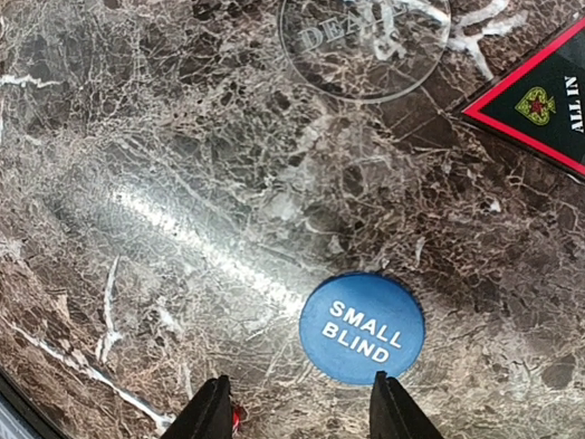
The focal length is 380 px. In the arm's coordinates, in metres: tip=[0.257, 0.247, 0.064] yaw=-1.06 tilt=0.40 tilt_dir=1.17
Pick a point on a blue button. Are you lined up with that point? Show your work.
Blue button: pixel (361, 318)
Where the gripper would land: (334, 321)
Gap right in the image ≈ 0.010 m
Gap up in the image ≈ 0.003 m
Image right, in the arm's axes = (cos(yaw), sin(yaw)) = (cos(-1.06), sin(-1.06)) = (0.489, -0.872)
Image up, in the arm's axes = (-sin(yaw), cos(yaw)) = (0.872, 0.489)
Move = gap right × image right + gap up × image up = 0.010 × (0.489, -0.872) + 0.003 × (0.872, 0.489) = (0.008, -0.007) m
New position = tip + move = (0.257, 0.247) + (0.008, -0.007) = (0.265, 0.240) m
Length of the move = √(0.008² + (-0.007)²) = 0.011 m
Lined up (within 0.02 m)? 0.011 < 0.02, so yes
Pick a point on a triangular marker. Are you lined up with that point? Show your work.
Triangular marker: pixel (549, 105)
Where the gripper would land: (334, 321)
Gap right in the image ≈ 0.073 m
Gap up in the image ≈ 0.081 m
Image right, in the arm's axes = (cos(yaw), sin(yaw)) = (cos(-1.06), sin(-1.06)) = (0.489, -0.872)
Image up, in the arm's axes = (-sin(yaw), cos(yaw)) = (0.872, 0.489)
Move = gap right × image right + gap up × image up = 0.073 × (0.489, -0.872) + 0.081 × (0.872, 0.489) = (0.106, -0.024) m
New position = tip + move = (0.257, 0.247) + (0.106, -0.024) = (0.363, 0.223) m
Length of the move = √(0.106² + (-0.024)²) = 0.109 m
Lined up (within 0.02 m)? 0.109 ≥ 0.02, so no
